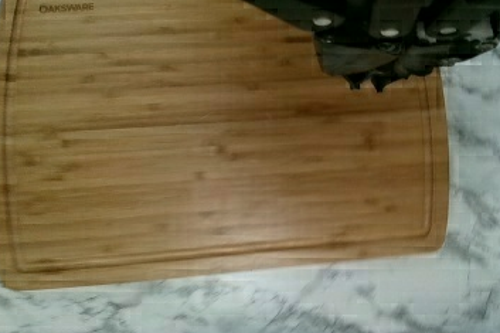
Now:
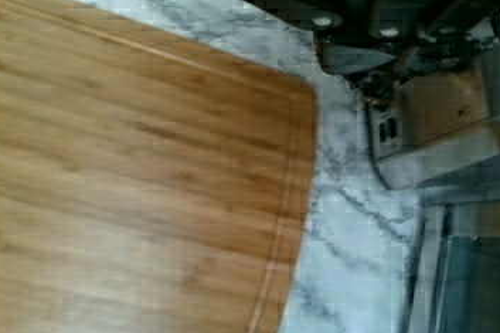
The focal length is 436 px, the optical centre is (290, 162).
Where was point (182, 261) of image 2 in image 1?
[356, 131]
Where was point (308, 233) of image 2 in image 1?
[441, 85]
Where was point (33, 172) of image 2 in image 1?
[227, 99]
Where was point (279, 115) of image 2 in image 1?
out of view
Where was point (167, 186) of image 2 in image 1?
[323, 80]
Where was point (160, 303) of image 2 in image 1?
[353, 166]
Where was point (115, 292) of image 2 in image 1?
[318, 166]
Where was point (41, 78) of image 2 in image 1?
[204, 29]
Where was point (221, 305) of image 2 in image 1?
[397, 155]
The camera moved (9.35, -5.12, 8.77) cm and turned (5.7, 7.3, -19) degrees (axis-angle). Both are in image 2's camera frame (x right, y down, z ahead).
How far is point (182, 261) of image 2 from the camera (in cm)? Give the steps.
Same point in image 1: (356, 131)
Lens distortion: small
Without the rotation = (356, 131) rotated by (-5.7, -7.3, 19) degrees = (300, 188)
Shift in x = 300 − 182 = 118 px
Pixels from centre = 300 − 290 = 10 px
Depth = (focal length × move right − pixels from centre × move ahead) ÷ shift = (436 × 9.35 − 10 × 8.77) ÷ 118 = (4076.6 − 87.7) ÷ 118 = 3988.9 ÷ 118 = 33.8 cm
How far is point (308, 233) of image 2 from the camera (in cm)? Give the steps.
Same point in image 1: (441, 85)
Lens distortion: small
Without the rotation = (441, 85) rotated by (-5.7, -7.3, 19) degrees = (390, 172)
Shift in x = 390 − 308 = 82 px
Pixels from centre = 390 − 290 = 100 px
Depth = (focal length × move right − pixels from centre × move ahead) ÷ shift = (436 × 9.35 − 100 × 8.77) ÷ 82 = (4076.6 − 877) ÷ 82 = 3199.6 ÷ 82 = 39.0 cm
